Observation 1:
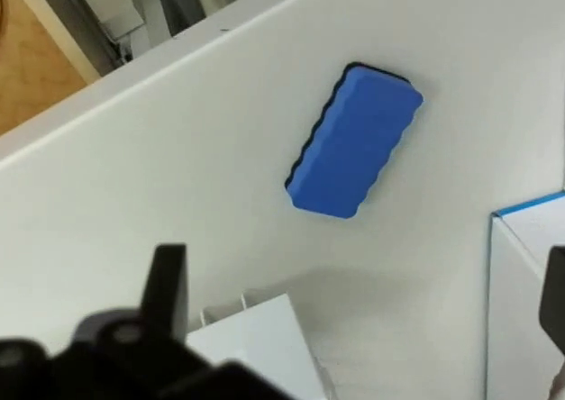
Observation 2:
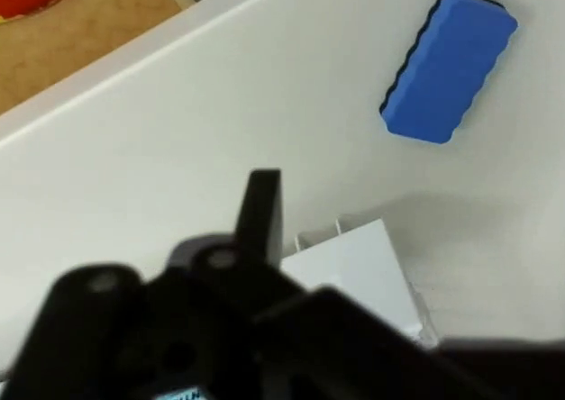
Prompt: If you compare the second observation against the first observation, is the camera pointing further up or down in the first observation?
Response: Up

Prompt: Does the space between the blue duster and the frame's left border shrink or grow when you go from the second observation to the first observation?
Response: Shrink

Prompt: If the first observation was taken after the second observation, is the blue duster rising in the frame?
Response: No

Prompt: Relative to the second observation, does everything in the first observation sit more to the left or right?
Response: Left

